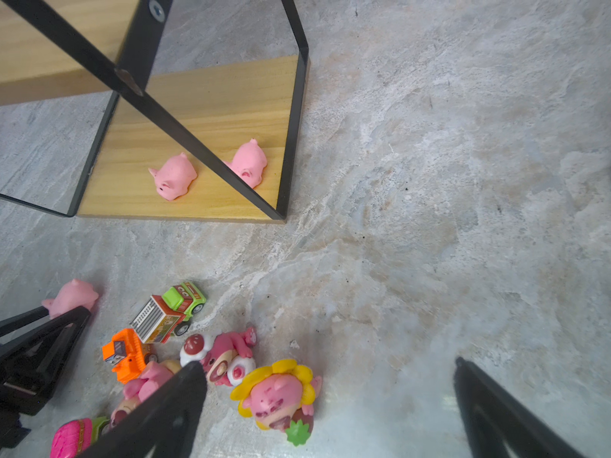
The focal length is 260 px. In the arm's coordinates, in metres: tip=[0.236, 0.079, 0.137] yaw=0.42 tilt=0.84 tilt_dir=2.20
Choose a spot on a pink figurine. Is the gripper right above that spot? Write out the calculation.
Pink figurine: pixel (175, 175)
Going straight down, the gripper lands at: (364, 349)
Gap right in the image ~ -0.183 m
Gap up in the image ~ 0.156 m
Image right, in the arm's axes = (cos(yaw), sin(yaw)) = (cos(0.42), sin(0.42)) = (0.913, 0.408)
Image up, in the arm's axes = (-sin(yaw), cos(yaw)) = (-0.408, 0.913)
Move = gap right * image right + gap up * image up = -0.183 * (0.913, 0.408) + 0.156 * (-0.408, 0.913) = (-0.231, 0.068) m
New position = tip + move = (0.236, 0.079) + (-0.231, 0.068) = (0.005, 0.147) m
Length of the move = sqrt((-0.231)**2 + 0.068**2) = 0.241 m
Lined up (within 0.02 m)? 0.241 >= 0.02, so no
